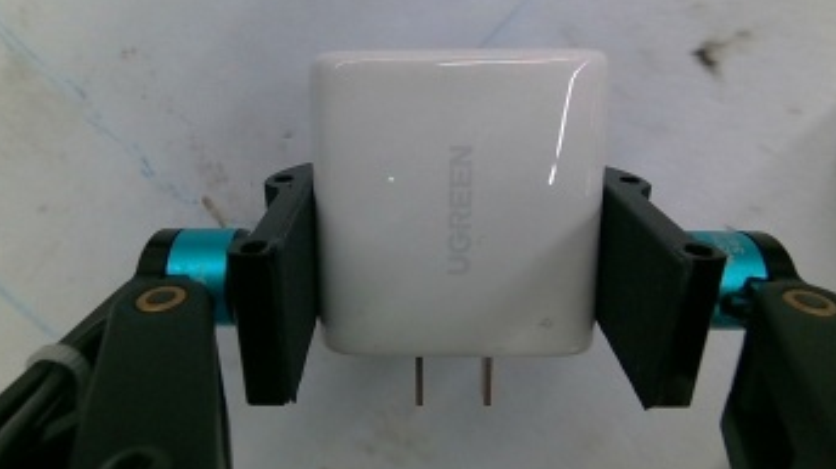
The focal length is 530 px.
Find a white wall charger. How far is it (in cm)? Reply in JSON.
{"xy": [458, 132], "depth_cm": 8.4}
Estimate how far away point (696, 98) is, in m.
0.126
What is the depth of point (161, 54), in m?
0.128
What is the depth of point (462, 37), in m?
0.126
